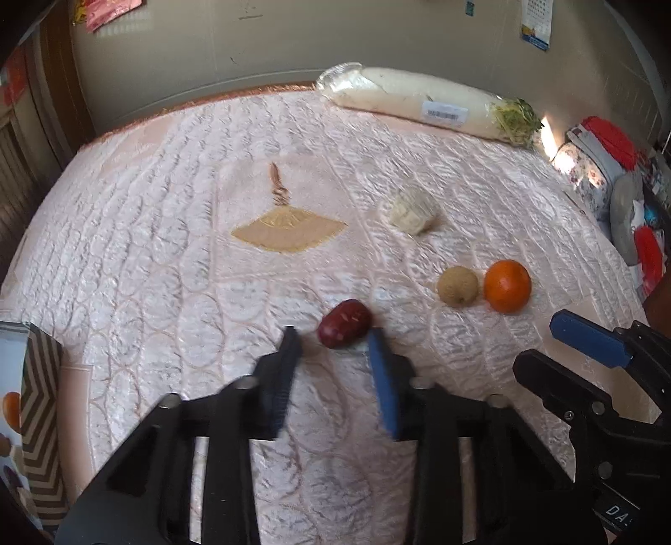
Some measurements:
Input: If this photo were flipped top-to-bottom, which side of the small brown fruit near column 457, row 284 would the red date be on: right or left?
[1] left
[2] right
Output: [1] left
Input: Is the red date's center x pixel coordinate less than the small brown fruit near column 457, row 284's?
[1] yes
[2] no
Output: [1] yes
